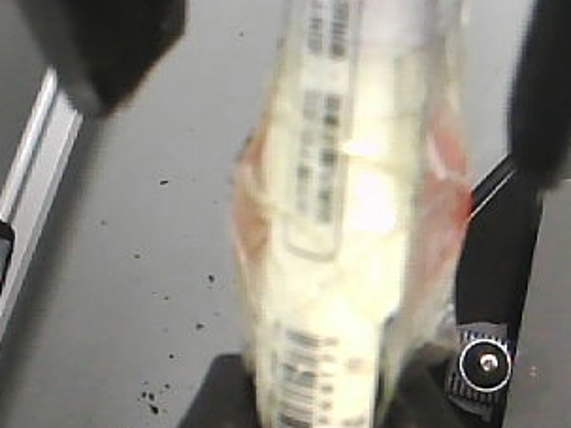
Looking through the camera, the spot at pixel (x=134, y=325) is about 1067 mm away.
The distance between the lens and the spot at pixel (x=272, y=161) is 91 mm.
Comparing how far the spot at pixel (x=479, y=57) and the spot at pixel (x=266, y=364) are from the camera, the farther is the spot at pixel (x=479, y=57).
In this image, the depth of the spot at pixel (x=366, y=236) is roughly 90 mm.
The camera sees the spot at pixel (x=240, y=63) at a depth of 1132 mm.
